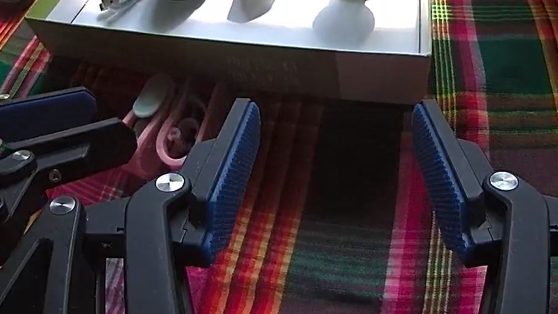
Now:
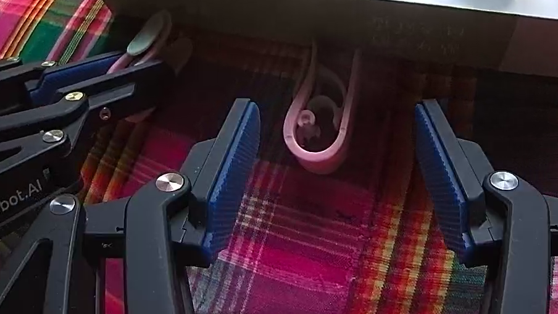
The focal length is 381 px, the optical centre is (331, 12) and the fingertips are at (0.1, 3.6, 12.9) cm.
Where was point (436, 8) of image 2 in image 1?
[280, 48]
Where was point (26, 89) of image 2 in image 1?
out of view
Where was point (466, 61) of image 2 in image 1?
[310, 92]
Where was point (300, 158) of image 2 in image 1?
[167, 164]
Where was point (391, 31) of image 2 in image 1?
[244, 68]
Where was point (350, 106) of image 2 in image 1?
[204, 127]
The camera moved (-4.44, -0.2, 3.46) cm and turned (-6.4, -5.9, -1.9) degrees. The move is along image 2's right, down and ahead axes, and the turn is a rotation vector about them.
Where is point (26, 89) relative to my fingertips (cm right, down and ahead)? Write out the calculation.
Same point in image 1: out of view, so can't triangulate
Depth ≈ 11.8 cm
Right of the camera ≈ -12.7 cm
Down from the camera ≈ 3.2 cm
From the fingertips = (right, down, depth) - fingertips = (-12.7, 3.2, 11.8) - (0.1, 3.6, 12.9) = (-12.8, -0.4, -1.1) cm
Is that point where the fingertips would close? no
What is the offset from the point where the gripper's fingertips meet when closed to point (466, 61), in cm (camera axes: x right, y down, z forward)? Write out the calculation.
Same point in image 1: (310, 92)
Lens distortion: small
With the camera's turn undone = (310, 92) rotated by (6.4, 5.9, 1.9) degrees = (347, 48)
Disparity in x = 347 - 466 = -119 px
Pixels from centre = 347 - 331 = 16 px
Depth = (focal length × move right - pixels from centre × move ahead) / disparity = (381 × (-4.44) - 16 × 3.46) / (-119) = (-1691.64 - 55.36) / (-119) = -1747 / (-119) = 14.7 cm
Right of the camera ≈ 5.5 cm
Down from the camera ≈ 2.0 cm
From the fingertips = (right, down, depth) - fingertips = (5.5, 2.0, 14.7) - (0.1, 3.6, 12.9) = (5.4, -1.6, 1.8) cm
Is that point where the fingertips would close? no
